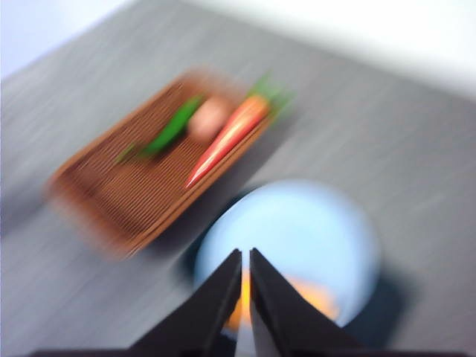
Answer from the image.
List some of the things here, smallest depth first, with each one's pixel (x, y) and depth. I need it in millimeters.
- light blue plate: [310, 232], 453 mm
- orange carrot: [255, 108], 486 mm
- brown tray: [127, 206], 494 mm
- brown egg: [213, 114], 536 mm
- green chili pepper: [178, 122], 550 mm

